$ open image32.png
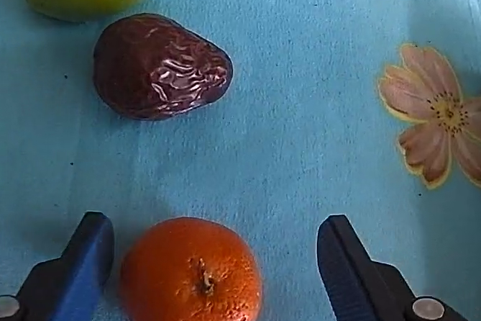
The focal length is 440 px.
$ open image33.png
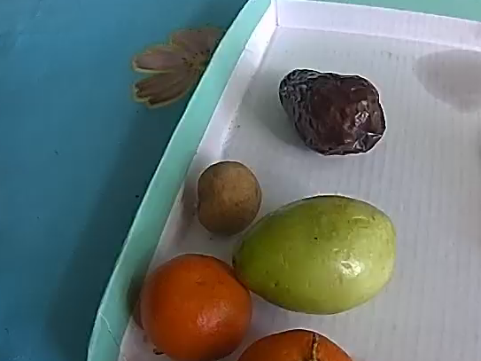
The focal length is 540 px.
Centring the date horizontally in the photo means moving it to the left.
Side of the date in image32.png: left.
